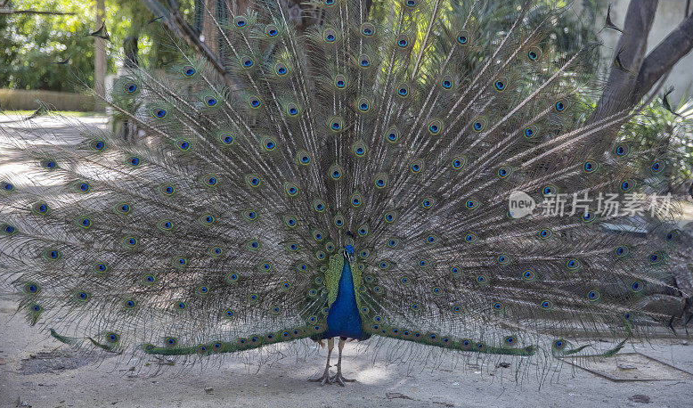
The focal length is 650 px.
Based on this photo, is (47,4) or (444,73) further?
(47,4)

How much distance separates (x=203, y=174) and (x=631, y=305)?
2927 mm

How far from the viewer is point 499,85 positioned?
422 centimetres

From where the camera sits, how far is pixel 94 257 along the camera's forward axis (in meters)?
4.09

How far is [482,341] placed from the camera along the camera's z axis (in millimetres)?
4229

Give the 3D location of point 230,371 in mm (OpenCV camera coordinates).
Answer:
(-867, 1246, 4836)

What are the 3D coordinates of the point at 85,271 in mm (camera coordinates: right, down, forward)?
(-1645, 423, 4087)

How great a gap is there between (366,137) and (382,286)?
3.32ft

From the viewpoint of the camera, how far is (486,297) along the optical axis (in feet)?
14.1

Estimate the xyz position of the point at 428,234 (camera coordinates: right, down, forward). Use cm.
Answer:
(55, 21, 432)

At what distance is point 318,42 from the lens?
4.18m

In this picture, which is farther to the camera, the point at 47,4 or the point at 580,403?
the point at 47,4

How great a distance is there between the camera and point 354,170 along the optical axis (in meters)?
4.34

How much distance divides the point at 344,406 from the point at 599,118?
256 centimetres

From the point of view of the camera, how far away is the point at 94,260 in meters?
4.08

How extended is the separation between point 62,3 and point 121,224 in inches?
1014

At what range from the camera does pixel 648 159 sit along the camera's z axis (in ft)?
14.2

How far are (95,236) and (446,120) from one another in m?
2.39

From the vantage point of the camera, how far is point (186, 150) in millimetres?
4170

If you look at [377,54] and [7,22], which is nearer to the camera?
[377,54]

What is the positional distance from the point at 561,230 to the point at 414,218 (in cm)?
98
